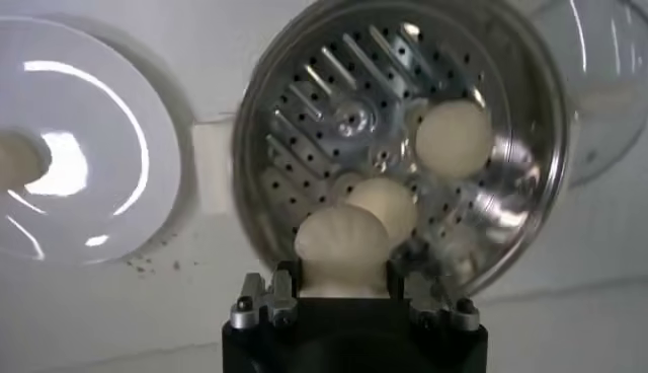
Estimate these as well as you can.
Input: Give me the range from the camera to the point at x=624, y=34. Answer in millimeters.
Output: 491
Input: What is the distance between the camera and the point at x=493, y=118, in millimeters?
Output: 354
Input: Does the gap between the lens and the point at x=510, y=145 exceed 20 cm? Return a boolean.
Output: true
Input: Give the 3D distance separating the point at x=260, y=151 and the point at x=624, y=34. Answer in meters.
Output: 0.566
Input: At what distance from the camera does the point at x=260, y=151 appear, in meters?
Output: 0.338
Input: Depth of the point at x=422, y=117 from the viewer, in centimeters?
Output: 34.5
